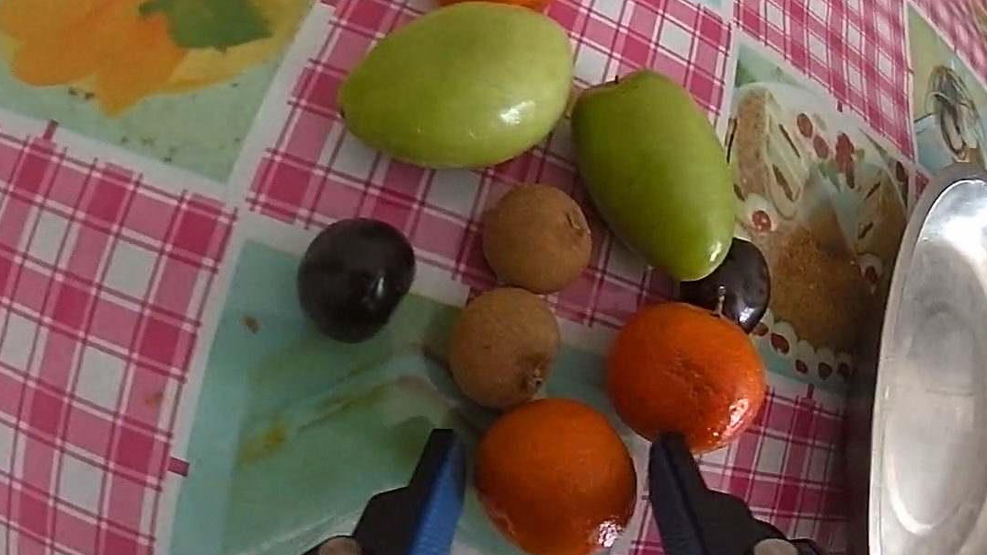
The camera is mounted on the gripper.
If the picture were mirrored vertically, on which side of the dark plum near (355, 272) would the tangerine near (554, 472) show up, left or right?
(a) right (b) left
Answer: a
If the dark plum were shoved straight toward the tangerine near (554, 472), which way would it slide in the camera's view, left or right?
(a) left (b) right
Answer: b
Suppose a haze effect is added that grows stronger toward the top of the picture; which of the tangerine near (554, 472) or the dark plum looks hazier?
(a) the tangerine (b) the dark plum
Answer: b
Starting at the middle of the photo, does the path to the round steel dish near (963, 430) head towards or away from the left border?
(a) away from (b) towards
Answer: a
